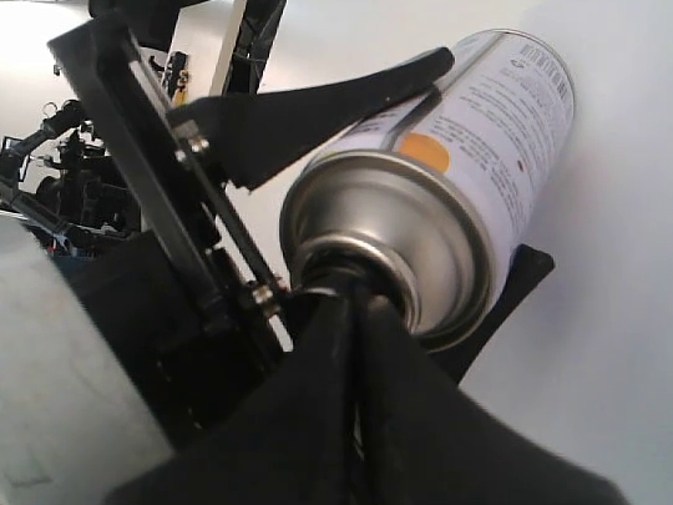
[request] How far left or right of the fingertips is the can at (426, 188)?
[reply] That's 1.6 cm right.
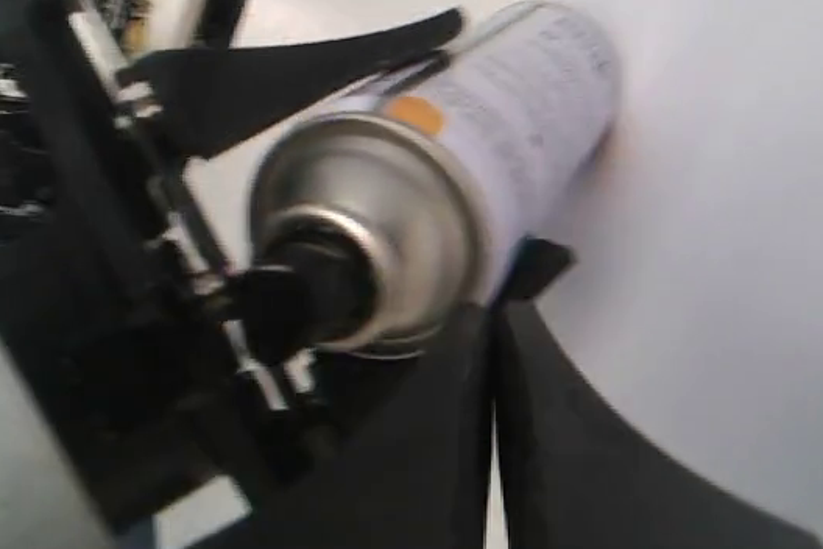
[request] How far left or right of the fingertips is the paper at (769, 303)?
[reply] That's 7.0 cm right.
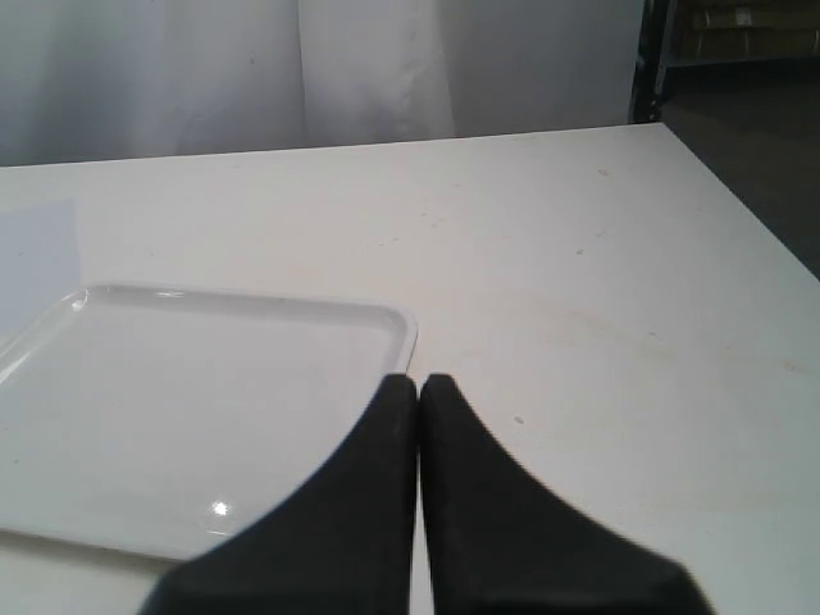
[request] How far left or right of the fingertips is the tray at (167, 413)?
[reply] That's 13.9 cm left.
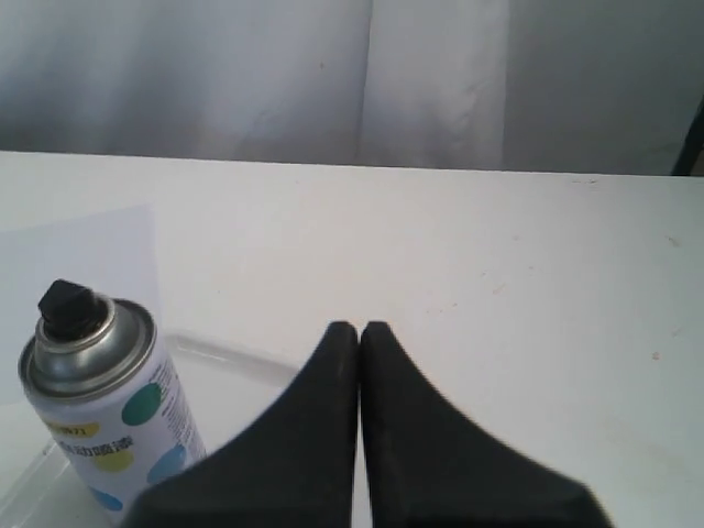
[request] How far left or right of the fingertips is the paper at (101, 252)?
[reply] That's 22.4 cm left.
